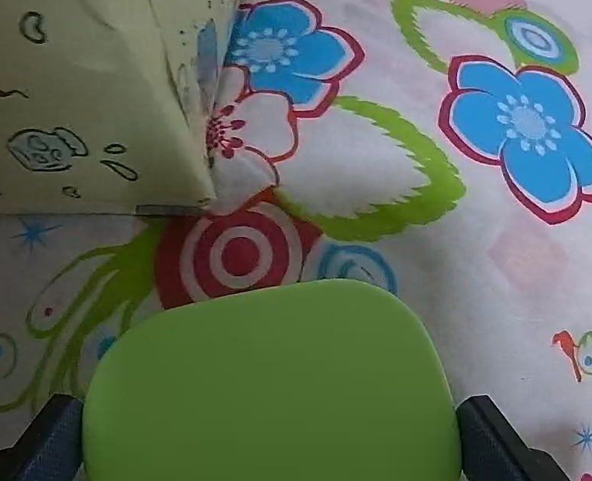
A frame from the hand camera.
Pixel x=508, y=57 has a depth from the camera of 192 mm.
Along the camera's viewing axis, pixel x=131, y=281 is 140 mm out.
The estimated distance from pixel x=131, y=281 to pixel x=271, y=418 is 66 mm.
The depth gap between pixel x=271, y=418 and the farther pixel x=468, y=394 is 24 mm.
The image puts pixel x=1, y=155 at a depth of 108 mm.
The real-world distance between pixel x=408, y=345 and pixel x=468, y=394 is approximately 32 mm.
Pixel x=566, y=29 sits 209 mm from the camera.
Relative to the camera, pixel x=408, y=345 sits at a depth of 112 mm.
